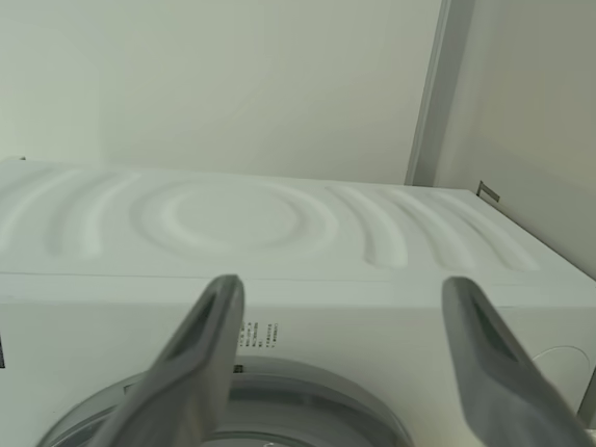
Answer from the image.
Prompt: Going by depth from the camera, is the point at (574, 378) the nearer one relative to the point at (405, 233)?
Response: yes

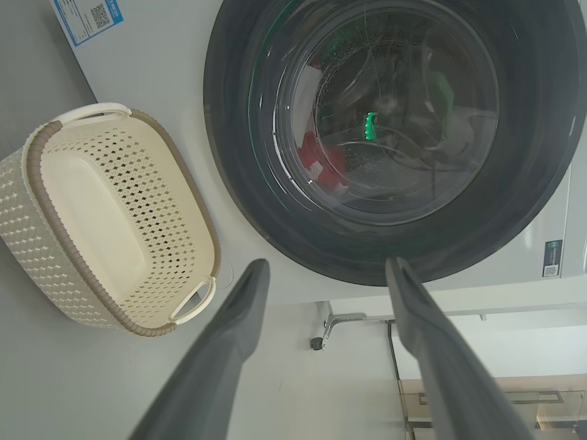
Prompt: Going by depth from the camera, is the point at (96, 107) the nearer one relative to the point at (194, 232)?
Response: yes

